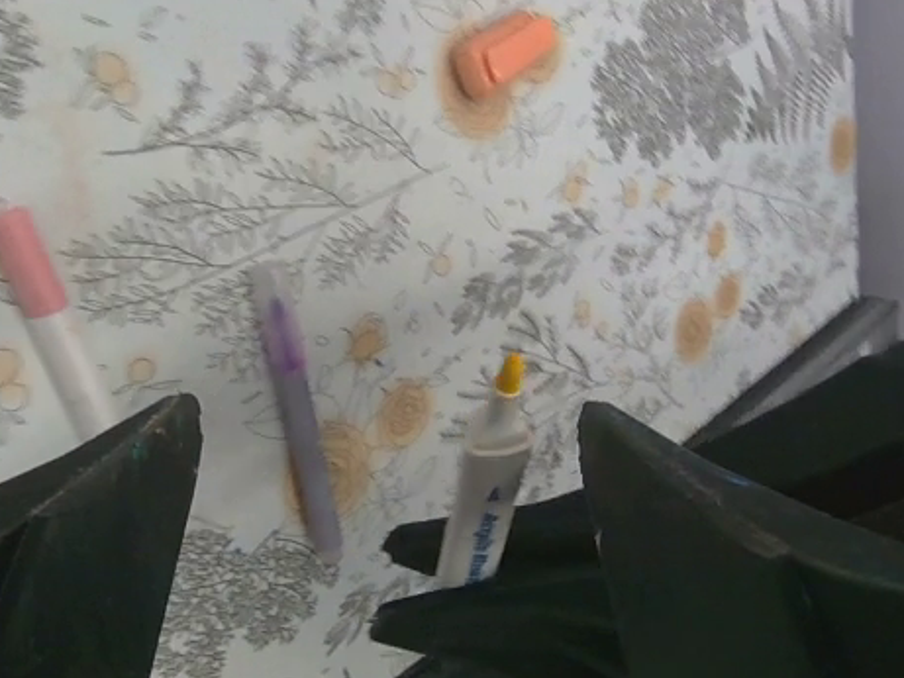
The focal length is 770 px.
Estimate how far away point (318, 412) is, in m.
0.295
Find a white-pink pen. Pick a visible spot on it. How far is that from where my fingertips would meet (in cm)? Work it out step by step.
Where the fingertips would meet: at (387, 417), depth ≈ 14.9 cm
White-pink pen: at (14, 243), depth ≈ 21.5 cm
Forward = object depth − fingertip depth = 21.5 − 14.9 = 6.6 cm
Right of the fingertips ≈ -10.5 cm
Down from the fingertips ≈ -4.1 cm
Distance = √(forward² + right² + down²) = √(6.6² + (-10.5)² + (-4.1)²) = 13.1 cm
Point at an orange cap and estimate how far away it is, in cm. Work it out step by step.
Position in the image: (508, 48)
Edge pixels: (491, 26), (517, 73)
Size in the image = √((517 − 491)² + (73 − 26)²) = 54 px
Actual size ≈ 2.1 cm
Depth = focal length × actual size / size in the image = 770 × 2.1 / 54 = 29.9 cm
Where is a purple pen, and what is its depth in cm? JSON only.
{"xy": [281, 332], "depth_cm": 27.6}
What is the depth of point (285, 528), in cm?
29.2
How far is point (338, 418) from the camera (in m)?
0.300
